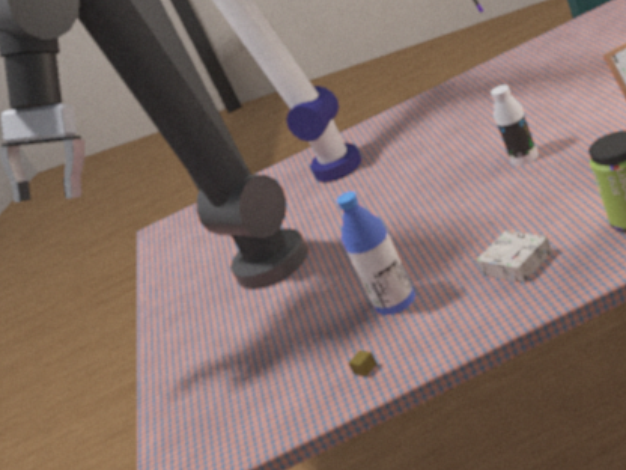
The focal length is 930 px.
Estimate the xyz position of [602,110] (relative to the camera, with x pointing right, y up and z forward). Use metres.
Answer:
(0.525, 0.225, 1.651)

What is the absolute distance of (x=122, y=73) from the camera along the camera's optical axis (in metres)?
1.447

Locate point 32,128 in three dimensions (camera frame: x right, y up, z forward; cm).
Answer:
(-40.5, 15.4, 135.2)

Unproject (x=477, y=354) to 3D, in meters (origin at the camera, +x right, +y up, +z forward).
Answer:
(0.219, -0.159, 1.229)

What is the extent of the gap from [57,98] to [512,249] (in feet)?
2.284

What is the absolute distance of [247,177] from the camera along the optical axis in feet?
5.194

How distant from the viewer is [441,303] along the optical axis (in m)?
1.362

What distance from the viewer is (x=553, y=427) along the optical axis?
6.690 ft

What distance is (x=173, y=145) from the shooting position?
1521 millimetres

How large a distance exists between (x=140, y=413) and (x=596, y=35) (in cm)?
122.2

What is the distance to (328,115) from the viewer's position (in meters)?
1.837

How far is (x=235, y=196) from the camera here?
155.9cm

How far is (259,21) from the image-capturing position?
1.770m

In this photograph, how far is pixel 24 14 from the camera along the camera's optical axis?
1.285m
